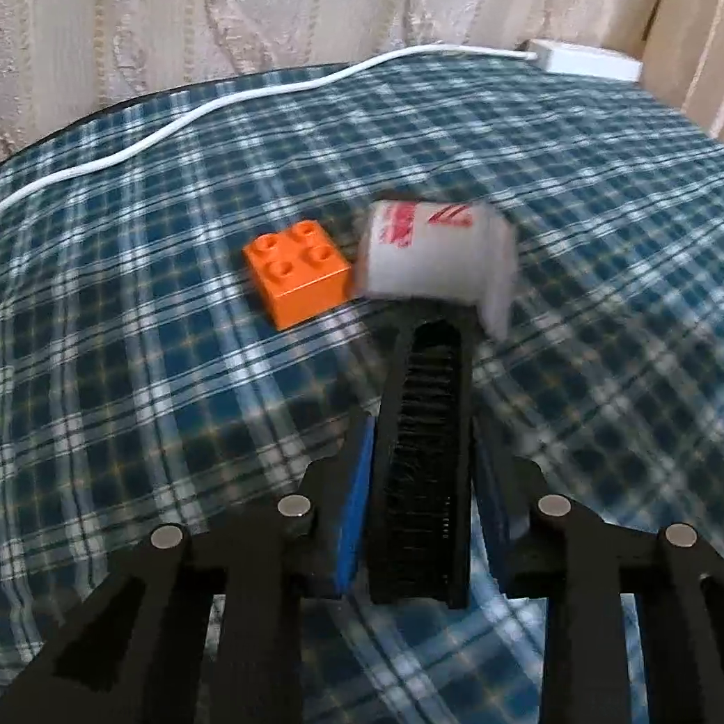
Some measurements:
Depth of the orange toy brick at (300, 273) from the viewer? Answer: 145 mm
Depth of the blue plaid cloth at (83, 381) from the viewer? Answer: 123 mm
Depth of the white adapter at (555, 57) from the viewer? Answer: 388 mm
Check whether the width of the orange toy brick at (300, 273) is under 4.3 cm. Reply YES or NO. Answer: YES
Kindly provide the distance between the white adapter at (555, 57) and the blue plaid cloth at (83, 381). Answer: 489 mm
